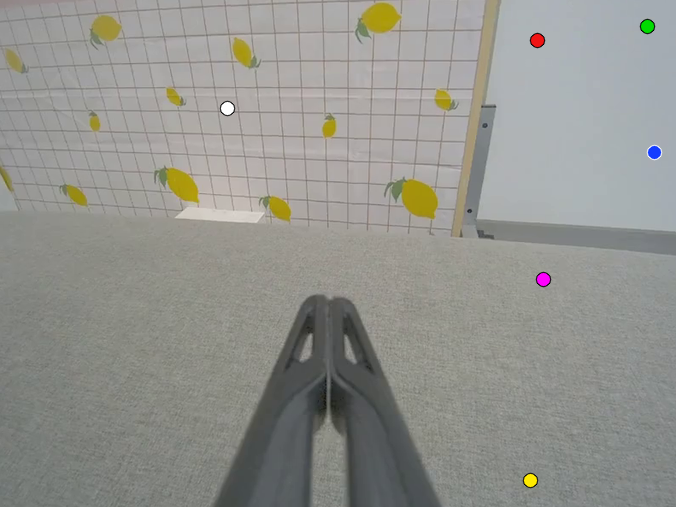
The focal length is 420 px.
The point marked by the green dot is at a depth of 0.86 m.
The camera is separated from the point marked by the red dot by 0.91 m.
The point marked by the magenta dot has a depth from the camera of 0.39 m.
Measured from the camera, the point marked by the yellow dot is 0.22 m away.
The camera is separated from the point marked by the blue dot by 0.98 m.
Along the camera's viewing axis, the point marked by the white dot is 0.93 m out.
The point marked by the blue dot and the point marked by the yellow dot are 1.03 m apart.
